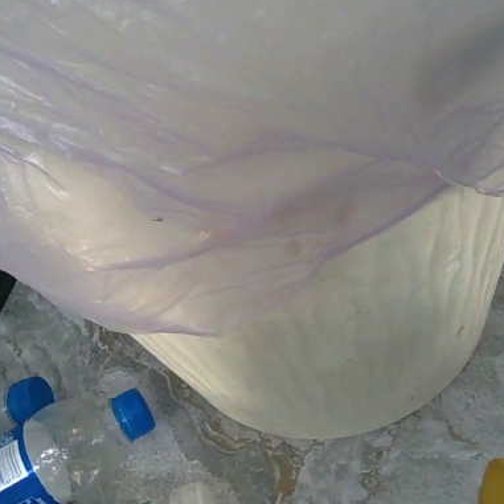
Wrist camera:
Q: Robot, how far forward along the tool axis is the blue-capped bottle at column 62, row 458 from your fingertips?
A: 17.2 centimeters
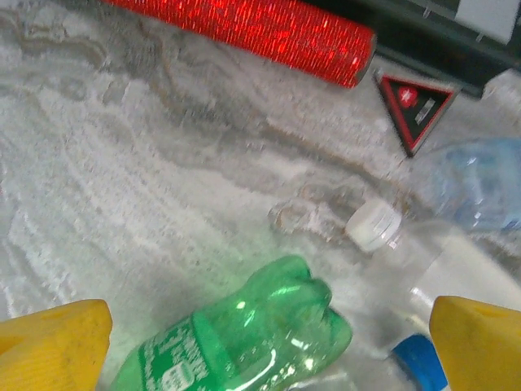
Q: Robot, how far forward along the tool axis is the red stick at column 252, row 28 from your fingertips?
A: 15.1 centimeters
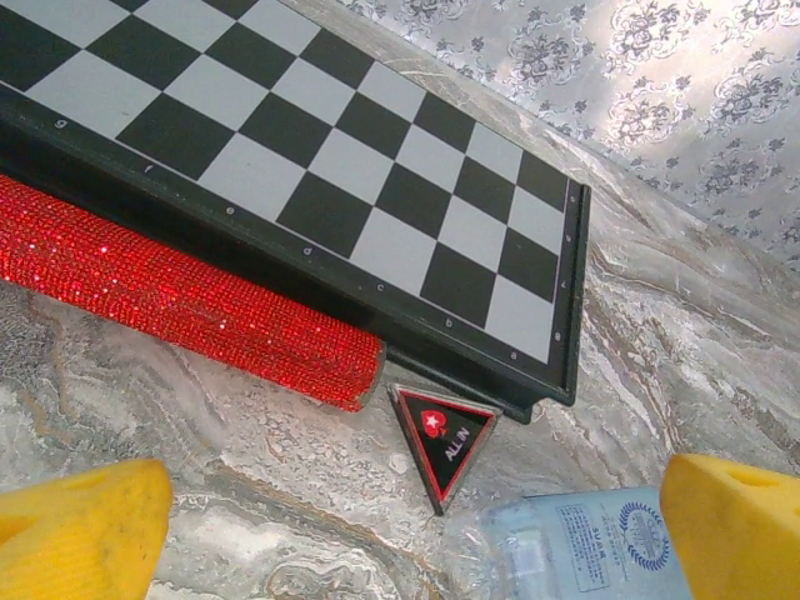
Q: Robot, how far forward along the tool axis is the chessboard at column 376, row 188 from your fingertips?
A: 20.3 centimeters
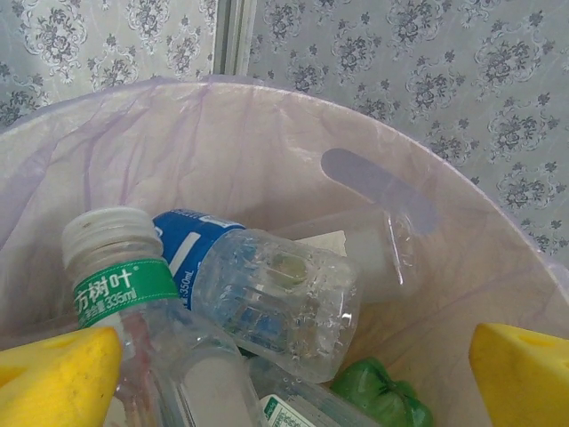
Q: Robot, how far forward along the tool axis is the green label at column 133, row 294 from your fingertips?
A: 4.0 centimeters
